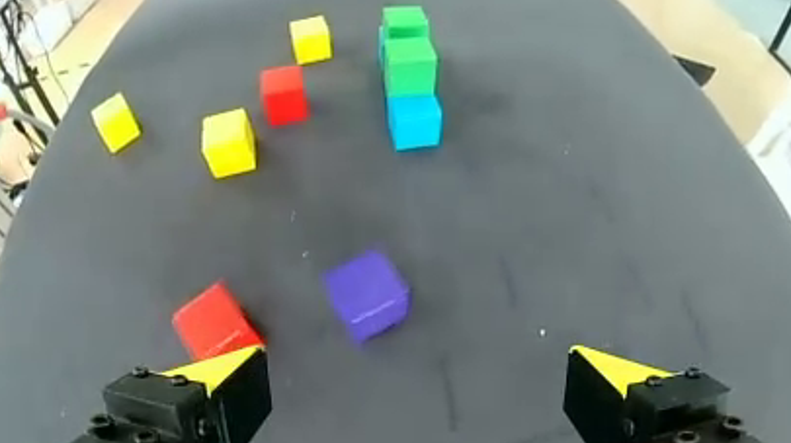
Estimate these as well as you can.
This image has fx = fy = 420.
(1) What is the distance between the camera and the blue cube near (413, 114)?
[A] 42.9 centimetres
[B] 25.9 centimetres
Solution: [B]
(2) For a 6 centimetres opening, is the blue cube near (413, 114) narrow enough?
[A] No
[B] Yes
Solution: [B]
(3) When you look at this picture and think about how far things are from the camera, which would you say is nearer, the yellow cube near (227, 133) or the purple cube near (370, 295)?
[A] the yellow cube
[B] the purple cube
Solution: [B]
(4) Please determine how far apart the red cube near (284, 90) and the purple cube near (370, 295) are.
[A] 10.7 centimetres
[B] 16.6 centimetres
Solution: [B]
